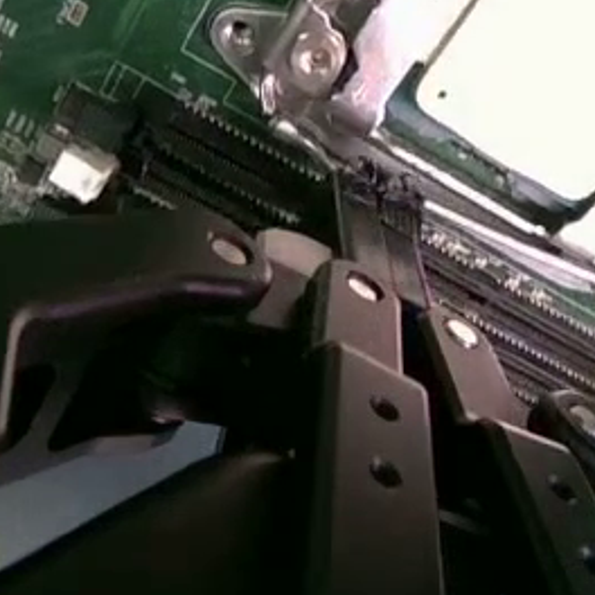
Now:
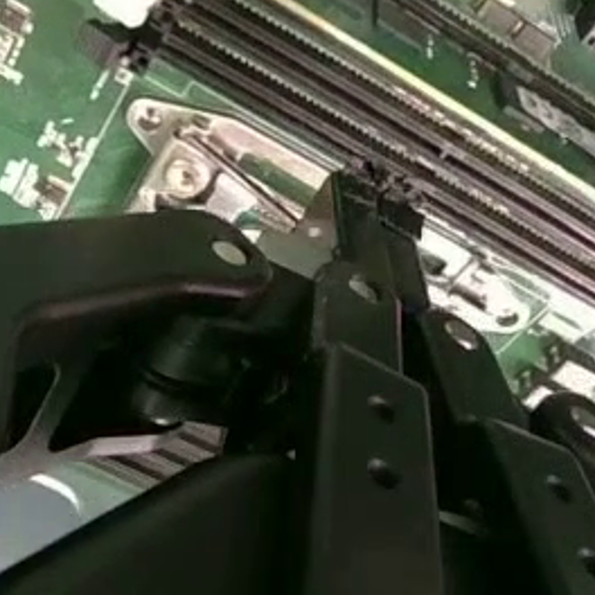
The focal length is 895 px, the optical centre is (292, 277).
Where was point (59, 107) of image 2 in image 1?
out of view
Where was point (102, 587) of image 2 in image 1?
on the gripper
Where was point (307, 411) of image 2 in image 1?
on the gripper
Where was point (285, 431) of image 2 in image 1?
on the gripper
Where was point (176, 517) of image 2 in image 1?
on the gripper
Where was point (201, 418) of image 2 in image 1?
on the gripper
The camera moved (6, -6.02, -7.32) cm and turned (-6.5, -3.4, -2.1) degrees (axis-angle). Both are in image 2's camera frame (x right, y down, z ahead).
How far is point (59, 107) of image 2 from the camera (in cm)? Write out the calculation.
Match in image 1: out of view, so can't triangulate
Depth ≈ 18.8 cm
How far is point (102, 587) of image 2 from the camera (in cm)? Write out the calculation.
Match in image 1: it moves with the camera, so can't triangulate
Depth ≈ 6.7 cm
